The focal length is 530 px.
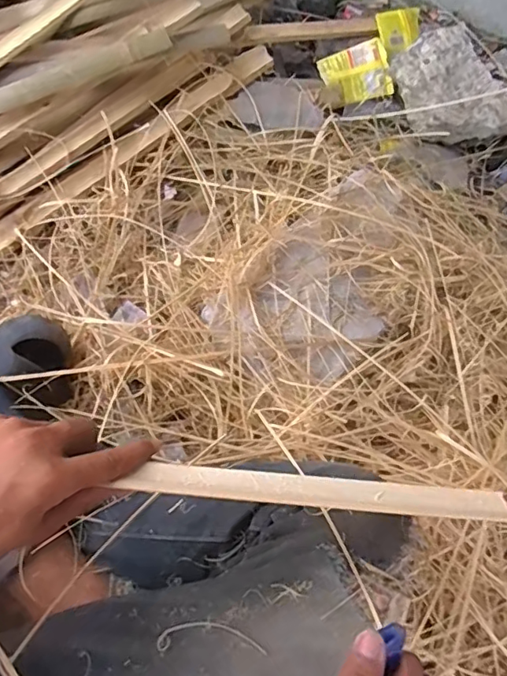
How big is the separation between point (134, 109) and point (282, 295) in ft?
1.233

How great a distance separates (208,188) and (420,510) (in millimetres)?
562

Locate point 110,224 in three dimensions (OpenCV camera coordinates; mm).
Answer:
(-202, -160, 744)

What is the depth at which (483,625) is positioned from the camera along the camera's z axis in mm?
588

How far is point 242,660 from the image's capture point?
40.1cm

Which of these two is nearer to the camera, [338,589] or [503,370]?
[338,589]

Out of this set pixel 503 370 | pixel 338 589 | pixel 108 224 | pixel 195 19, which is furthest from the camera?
pixel 195 19

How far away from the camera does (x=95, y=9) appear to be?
2.701 feet

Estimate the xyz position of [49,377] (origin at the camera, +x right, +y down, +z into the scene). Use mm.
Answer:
(-237, 45, 610)

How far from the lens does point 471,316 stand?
2.313ft

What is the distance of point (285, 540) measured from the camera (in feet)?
1.483

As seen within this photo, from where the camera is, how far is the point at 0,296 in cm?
73.4

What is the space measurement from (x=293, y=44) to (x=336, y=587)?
36.07 inches

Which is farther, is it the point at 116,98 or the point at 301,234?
the point at 116,98

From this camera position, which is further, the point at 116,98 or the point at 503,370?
the point at 116,98

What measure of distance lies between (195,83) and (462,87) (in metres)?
0.447

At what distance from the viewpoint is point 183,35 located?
0.813 m

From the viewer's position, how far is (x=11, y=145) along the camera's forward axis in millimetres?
751

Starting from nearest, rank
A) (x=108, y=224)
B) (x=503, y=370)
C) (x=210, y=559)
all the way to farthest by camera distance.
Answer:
(x=210, y=559) → (x=503, y=370) → (x=108, y=224)

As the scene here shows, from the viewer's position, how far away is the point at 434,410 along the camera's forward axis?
2.122 ft

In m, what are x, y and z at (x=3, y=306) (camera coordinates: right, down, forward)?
(-0.348, -0.044, 0.732)

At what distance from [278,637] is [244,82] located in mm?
815

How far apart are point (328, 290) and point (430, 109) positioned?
0.411m
